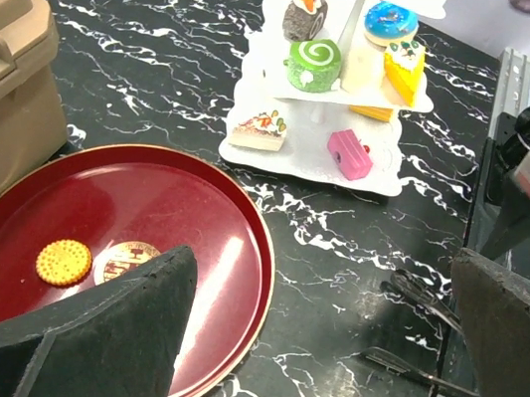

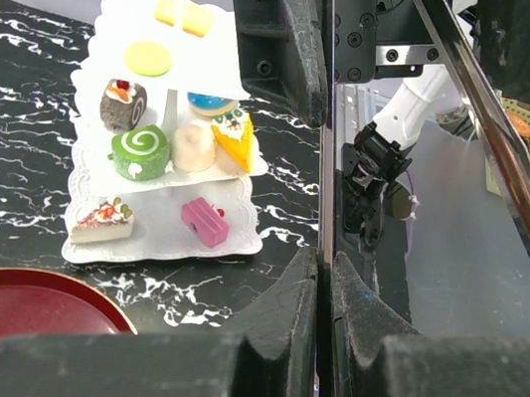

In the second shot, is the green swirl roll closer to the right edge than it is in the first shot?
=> no
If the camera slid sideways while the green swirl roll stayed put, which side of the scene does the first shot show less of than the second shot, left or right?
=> right
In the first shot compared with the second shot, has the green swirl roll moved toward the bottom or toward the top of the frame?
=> toward the top
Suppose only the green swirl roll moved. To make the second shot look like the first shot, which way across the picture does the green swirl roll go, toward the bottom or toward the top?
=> toward the top
